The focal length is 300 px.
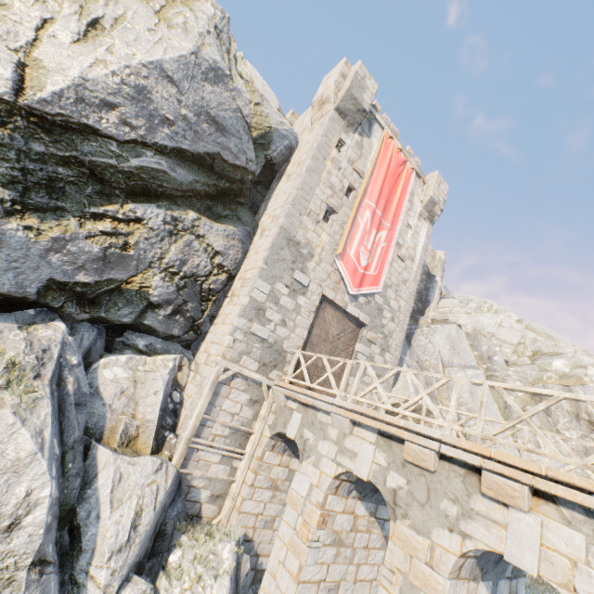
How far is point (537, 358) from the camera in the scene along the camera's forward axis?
20266 millimetres

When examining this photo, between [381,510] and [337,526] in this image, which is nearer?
[337,526]

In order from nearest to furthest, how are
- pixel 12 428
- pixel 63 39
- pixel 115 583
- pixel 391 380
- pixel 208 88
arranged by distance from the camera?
pixel 12 428 → pixel 115 583 → pixel 63 39 → pixel 208 88 → pixel 391 380

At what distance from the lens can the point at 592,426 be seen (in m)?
15.9

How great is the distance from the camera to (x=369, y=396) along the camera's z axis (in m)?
13.8

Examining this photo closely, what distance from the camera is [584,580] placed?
393 cm

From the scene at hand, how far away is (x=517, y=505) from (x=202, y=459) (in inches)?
313

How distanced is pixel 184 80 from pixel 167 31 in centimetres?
187

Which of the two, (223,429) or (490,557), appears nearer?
(490,557)

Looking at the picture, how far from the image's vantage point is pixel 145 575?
7113 millimetres

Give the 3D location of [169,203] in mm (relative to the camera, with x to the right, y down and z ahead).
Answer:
(-4179, -3055, 9727)

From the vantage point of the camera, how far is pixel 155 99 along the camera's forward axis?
28.2ft

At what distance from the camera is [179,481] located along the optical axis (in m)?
8.50

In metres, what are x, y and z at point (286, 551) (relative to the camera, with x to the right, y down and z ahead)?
(-0.26, 6.28, 7.32)

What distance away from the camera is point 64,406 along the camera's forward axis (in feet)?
22.2

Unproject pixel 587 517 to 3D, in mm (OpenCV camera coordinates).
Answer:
(4063, 3088, 4160)

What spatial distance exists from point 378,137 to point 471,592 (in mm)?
16708

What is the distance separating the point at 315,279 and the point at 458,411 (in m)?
6.80

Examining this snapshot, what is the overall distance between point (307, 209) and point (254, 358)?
6292 mm

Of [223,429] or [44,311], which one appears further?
[223,429]

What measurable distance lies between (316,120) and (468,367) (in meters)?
16.6

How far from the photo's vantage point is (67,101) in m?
6.90

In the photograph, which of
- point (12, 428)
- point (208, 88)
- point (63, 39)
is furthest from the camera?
point (208, 88)
